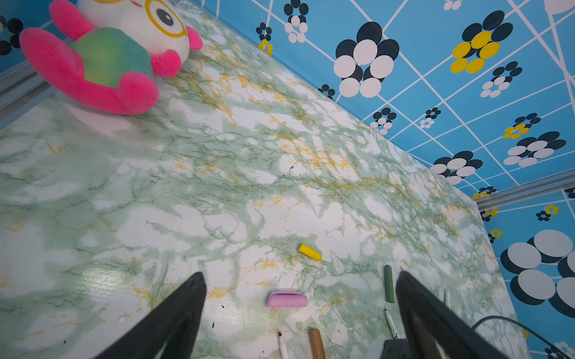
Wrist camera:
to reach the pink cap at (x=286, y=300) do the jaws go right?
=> no
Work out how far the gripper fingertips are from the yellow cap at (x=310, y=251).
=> 9.2 in
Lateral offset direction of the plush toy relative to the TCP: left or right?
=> left
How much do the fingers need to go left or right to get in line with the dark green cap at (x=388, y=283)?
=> 6.6 in to the right
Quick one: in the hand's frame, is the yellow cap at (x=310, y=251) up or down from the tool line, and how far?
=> 6.5 in down
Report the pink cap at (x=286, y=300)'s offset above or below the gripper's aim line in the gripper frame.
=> 7.1 in down
